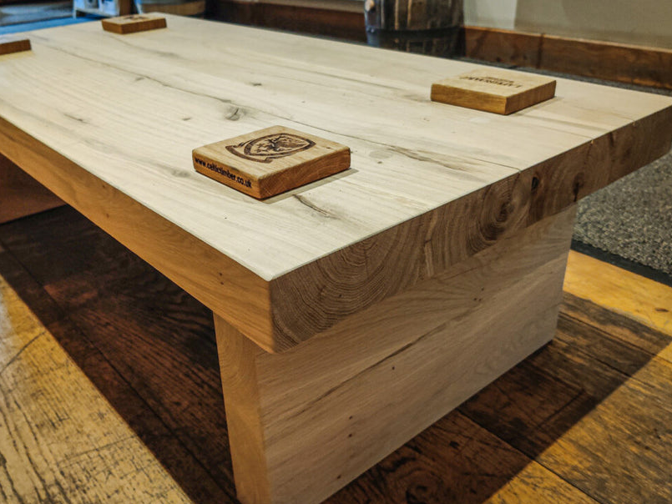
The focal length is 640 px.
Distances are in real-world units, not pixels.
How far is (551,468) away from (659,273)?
1.99ft

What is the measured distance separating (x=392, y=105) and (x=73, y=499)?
64 cm

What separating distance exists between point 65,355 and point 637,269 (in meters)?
1.04

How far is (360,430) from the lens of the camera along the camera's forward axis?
0.75 metres

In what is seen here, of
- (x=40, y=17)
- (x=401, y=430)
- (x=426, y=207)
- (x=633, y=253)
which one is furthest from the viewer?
(x=40, y=17)

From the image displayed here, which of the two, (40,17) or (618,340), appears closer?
(618,340)

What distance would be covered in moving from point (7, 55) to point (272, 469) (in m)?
1.07

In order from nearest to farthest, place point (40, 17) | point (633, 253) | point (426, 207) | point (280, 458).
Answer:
point (426, 207)
point (280, 458)
point (633, 253)
point (40, 17)

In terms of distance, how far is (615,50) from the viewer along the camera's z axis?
184 centimetres

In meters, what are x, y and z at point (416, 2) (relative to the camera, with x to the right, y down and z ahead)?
(0.24, -0.76, 1.97)

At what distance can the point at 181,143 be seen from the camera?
742 mm

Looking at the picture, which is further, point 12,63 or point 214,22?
point 214,22

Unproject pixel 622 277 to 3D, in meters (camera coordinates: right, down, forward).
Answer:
(0.53, 0.05, 1.21)

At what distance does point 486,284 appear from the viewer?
2.74 ft

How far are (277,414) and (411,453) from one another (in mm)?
250

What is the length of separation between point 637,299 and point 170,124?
0.84m

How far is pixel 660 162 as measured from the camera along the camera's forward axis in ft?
4.87

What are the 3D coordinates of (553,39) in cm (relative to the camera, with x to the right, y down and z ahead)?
(67, -66, 201)

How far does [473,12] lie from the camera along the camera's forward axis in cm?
230

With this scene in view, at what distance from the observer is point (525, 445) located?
819mm

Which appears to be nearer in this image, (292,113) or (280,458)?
(280,458)

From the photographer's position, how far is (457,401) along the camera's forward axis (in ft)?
2.92

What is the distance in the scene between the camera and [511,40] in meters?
2.15
